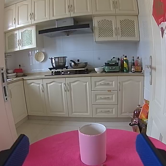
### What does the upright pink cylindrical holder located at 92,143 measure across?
0.078 meters

